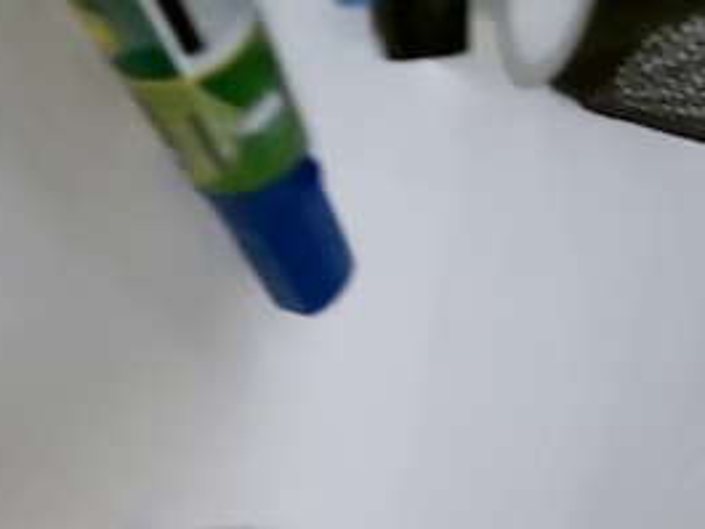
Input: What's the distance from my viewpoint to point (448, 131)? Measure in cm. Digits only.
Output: 20.3
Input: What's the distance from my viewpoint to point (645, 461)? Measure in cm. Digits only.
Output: 53.2
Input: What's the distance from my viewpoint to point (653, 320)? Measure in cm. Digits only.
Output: 41.7
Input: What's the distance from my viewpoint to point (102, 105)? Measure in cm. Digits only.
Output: 12.2
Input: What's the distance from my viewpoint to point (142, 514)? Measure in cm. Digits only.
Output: 15.7
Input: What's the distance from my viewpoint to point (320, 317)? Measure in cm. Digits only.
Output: 18.5
